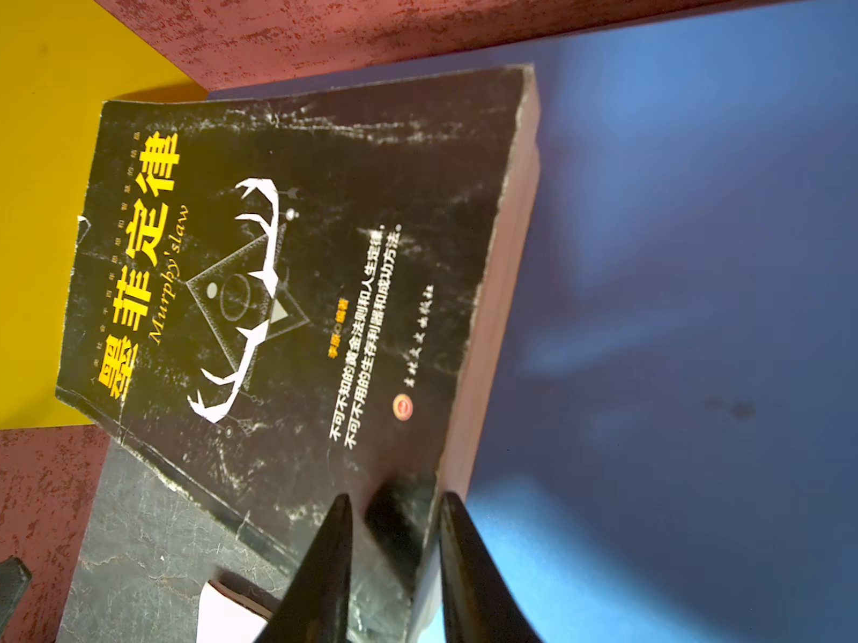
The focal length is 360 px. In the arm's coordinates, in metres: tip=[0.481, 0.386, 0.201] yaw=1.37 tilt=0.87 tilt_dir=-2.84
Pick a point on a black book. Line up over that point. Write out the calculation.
Black book: at (301, 235)
Where the gripper would land: (385, 518)
Gap right in the picture ≈ -0.025 m
Gap up in the picture ≈ 0.078 m
Picture right, in the arm's axes = (cos(yaw), sin(yaw)) = (cos(1.37), sin(1.37)) = (0.199, 0.980)
Picture up, in the arm's axes = (-sin(yaw), cos(yaw)) = (-0.980, 0.199)
Move = gap right × picture right + gap up × picture up = -0.025 × (0.199, 0.980) + 0.078 × (-0.980, 0.199) = (-0.081, -0.009) m
Target = tip + move = (0.481, 0.386) + (-0.081, -0.009) = (0.400, 0.377) m
Distance to move = √((-0.081)² + (-0.009)²) = 0.081 m
Already lined up (within 0.02 m)? 0.081 ≥ 0.02, so no
